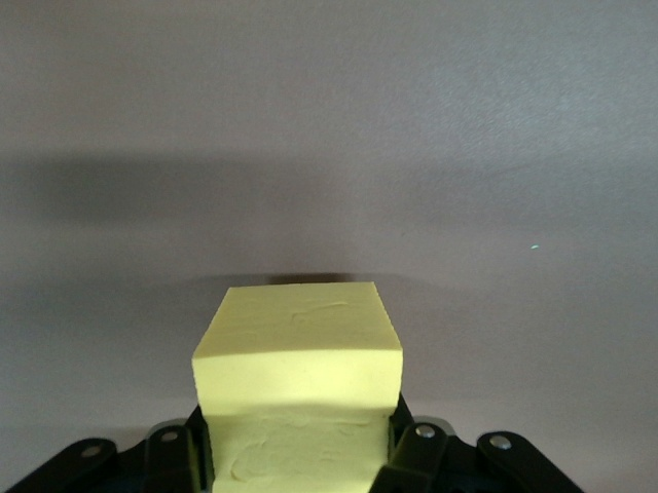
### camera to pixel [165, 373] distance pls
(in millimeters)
~209 millimeters

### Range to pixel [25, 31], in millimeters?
~169 millimeters

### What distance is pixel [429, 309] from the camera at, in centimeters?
~20.0 centimeters

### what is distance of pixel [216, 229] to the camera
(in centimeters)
~19.0 centimeters

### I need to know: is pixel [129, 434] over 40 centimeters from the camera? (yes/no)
No

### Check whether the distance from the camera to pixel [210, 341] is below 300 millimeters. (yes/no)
Yes

